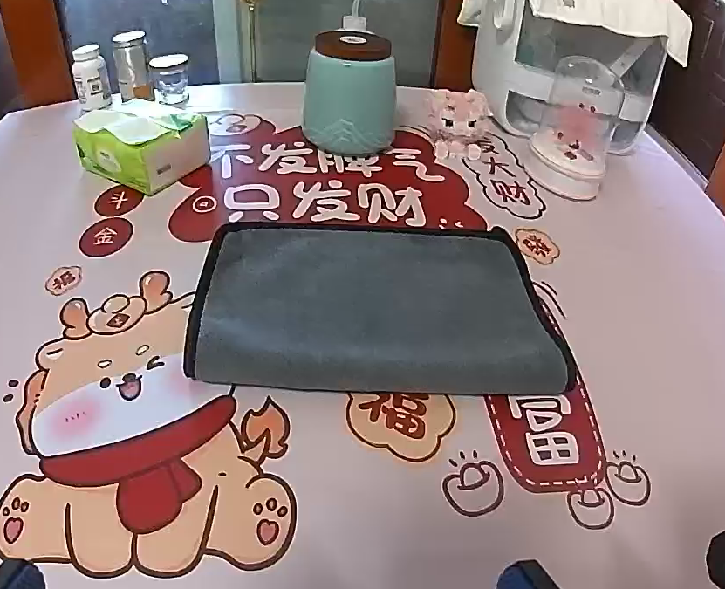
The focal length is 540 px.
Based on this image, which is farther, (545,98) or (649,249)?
(545,98)

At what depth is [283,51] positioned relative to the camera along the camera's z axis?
0.837m

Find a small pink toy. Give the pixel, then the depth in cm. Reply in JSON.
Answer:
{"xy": [458, 113], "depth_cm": 63.1}

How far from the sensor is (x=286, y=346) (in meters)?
0.383

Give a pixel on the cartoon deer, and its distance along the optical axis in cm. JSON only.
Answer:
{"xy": [137, 467], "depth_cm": 32.1}

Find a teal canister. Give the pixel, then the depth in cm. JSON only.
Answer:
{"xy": [350, 91], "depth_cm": 57.9}

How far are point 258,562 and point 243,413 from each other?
0.361 ft

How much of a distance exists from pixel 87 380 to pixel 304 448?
176 mm

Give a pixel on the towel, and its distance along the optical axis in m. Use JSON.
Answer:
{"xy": [375, 317], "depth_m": 0.427}

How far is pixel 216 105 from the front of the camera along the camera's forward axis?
2.403 ft

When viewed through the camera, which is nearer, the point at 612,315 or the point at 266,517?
the point at 266,517

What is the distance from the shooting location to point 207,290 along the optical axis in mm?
430

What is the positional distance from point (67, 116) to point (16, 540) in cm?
66.7

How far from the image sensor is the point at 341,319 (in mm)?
419

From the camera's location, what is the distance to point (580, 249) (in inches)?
22.06

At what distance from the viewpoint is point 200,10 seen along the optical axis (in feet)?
2.449

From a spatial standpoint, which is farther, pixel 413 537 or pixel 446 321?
pixel 446 321

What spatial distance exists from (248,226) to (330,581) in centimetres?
32.4

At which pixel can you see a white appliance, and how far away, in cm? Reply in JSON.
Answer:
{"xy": [563, 40], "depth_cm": 64.2}

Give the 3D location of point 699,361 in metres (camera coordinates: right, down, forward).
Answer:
(0.346, 0.046, 0.468)

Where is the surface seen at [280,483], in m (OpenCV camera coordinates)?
(-0.052, 0.121, 0.327)

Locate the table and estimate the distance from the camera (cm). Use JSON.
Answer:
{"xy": [703, 361], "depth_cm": 46.9}

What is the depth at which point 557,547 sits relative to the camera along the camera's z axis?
0.316 m
